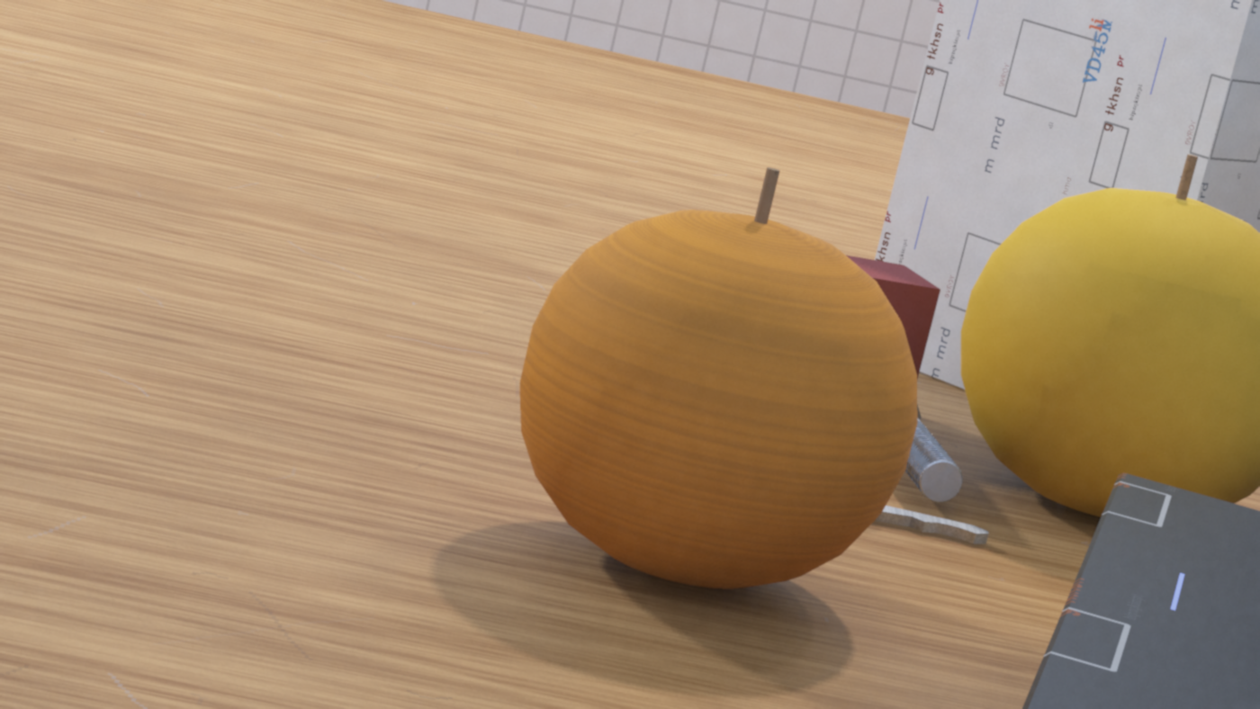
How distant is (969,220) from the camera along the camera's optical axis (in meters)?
0.765

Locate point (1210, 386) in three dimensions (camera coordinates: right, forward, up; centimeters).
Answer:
(12.6, 62.5, -0.7)

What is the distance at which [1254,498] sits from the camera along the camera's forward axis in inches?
28.39

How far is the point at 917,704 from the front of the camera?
500 mm

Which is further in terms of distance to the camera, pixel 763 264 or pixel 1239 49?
pixel 1239 49

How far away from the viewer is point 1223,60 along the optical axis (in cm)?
71.5

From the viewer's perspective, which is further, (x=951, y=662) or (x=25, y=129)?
(x=25, y=129)

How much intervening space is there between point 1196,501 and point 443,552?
5.34 inches

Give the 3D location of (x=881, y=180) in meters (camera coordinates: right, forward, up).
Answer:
(0.099, 1.126, 0.068)

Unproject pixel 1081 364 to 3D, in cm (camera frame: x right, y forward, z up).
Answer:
(9.9, 62.8, -0.2)

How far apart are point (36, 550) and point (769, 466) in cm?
12.7

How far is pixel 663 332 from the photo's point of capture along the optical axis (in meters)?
0.506

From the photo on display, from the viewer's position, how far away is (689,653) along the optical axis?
1.637 ft

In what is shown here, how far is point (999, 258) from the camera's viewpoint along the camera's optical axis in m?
0.655

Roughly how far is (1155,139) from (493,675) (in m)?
0.323

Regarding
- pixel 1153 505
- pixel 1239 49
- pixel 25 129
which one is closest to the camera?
pixel 1153 505

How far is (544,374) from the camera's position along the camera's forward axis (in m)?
0.521

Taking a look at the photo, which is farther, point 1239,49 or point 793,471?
point 1239,49

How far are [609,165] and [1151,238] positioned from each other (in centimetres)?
39.6

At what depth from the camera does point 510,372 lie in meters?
0.671

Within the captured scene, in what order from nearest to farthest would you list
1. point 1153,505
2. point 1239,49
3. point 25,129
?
point 1153,505, point 1239,49, point 25,129

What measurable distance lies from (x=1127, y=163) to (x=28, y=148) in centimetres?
30.3

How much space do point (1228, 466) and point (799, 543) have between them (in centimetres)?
15.7
